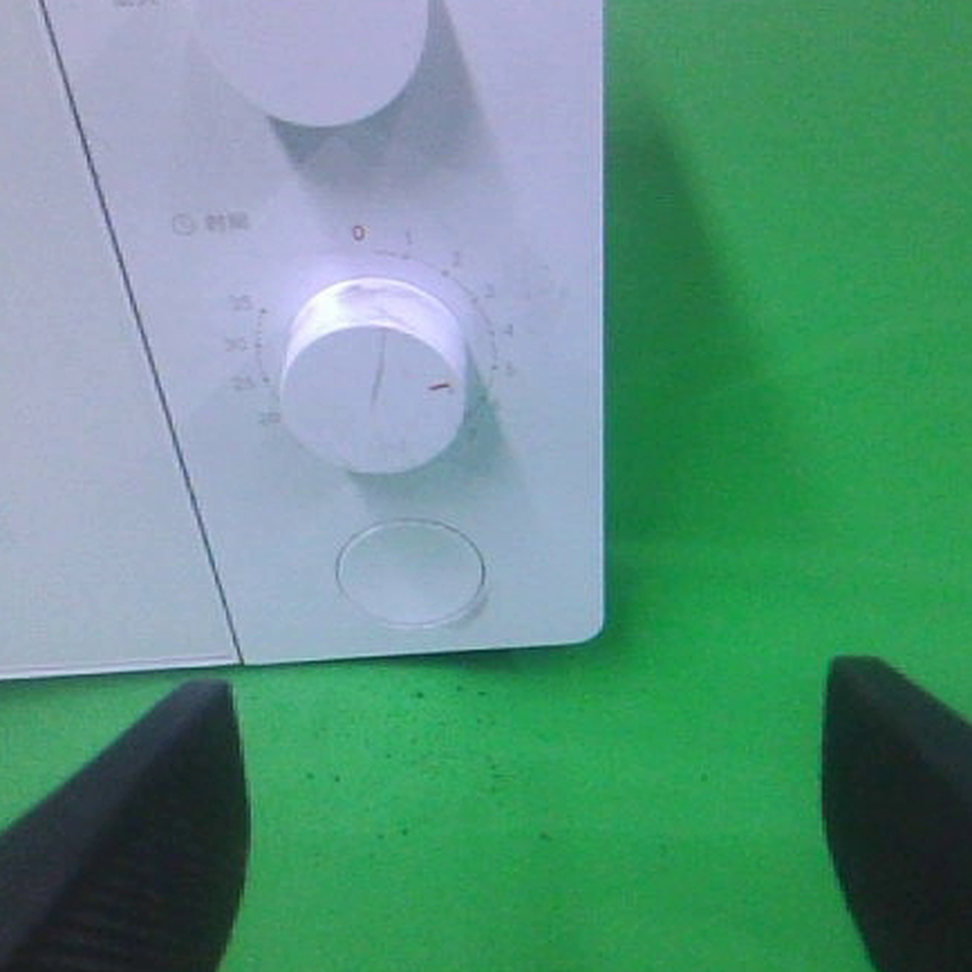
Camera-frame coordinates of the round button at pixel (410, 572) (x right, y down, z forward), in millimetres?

(-25, 29, 274)

